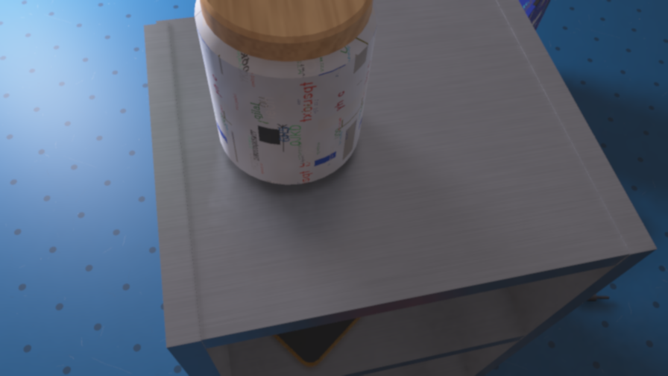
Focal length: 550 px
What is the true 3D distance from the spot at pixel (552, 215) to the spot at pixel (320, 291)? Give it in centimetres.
15.0 centimeters
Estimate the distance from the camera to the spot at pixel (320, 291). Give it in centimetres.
30.3 centimeters
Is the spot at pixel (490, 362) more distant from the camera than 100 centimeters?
nope
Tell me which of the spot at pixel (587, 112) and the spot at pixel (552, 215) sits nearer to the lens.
the spot at pixel (552, 215)
